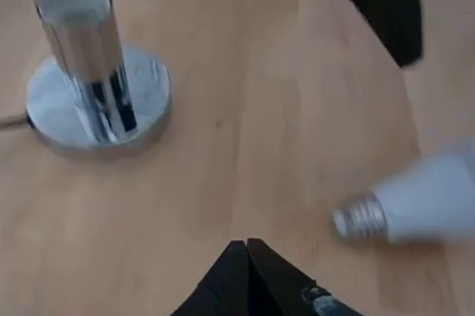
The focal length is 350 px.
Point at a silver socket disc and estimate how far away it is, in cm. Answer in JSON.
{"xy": [58, 127], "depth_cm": 22.4}
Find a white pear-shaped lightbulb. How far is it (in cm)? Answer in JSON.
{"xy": [465, 196], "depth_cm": 18.4}
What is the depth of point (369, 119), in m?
0.261
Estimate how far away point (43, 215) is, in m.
0.210
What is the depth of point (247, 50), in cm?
29.3
